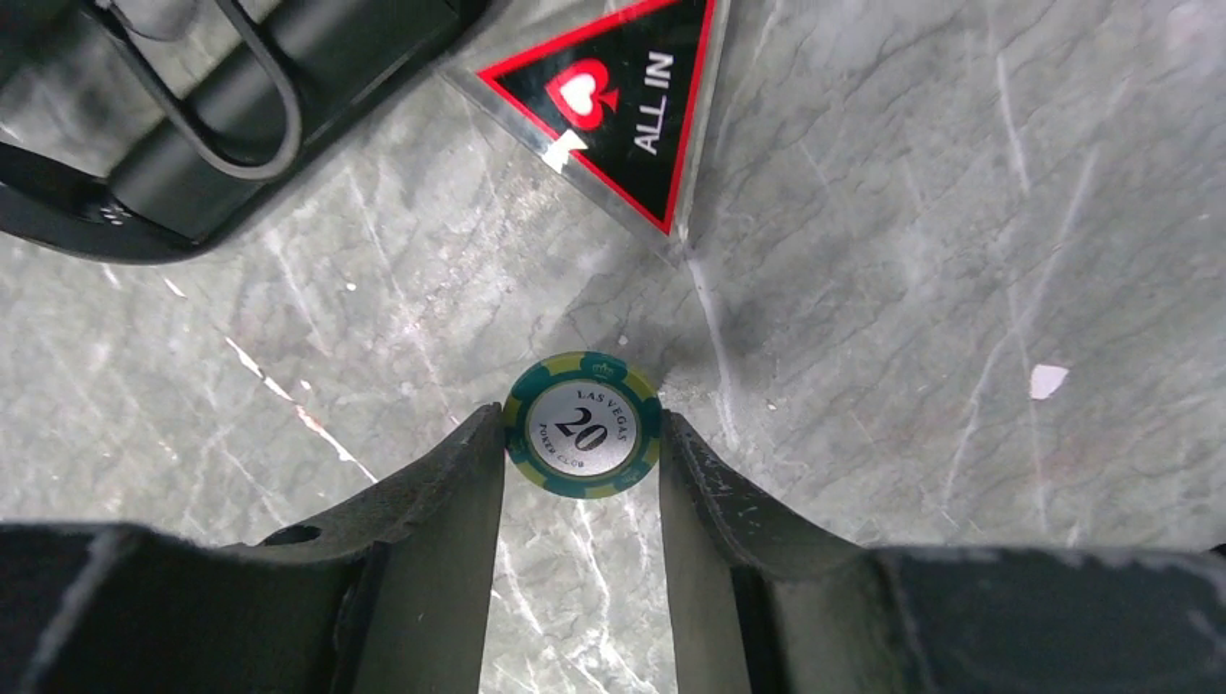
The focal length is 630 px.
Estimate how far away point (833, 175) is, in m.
0.145
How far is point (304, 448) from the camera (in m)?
0.193
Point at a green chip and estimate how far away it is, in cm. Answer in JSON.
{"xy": [583, 424], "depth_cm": 14.9}
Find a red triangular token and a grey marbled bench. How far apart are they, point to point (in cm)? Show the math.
Red triangular token: at (622, 87), depth ~ 13.7 cm
Grey marbled bench: at (939, 289), depth ~ 15.2 cm
Offset across the image ~ 8.9 cm
Depth offset = 15.2 - 13.7 = 1.5 cm
Distance = sqrt(offset across the image**2 + depth offset**2) = sqrt(8.9**2 + 1.5**2) = 9.0 cm
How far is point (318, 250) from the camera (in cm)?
16.7
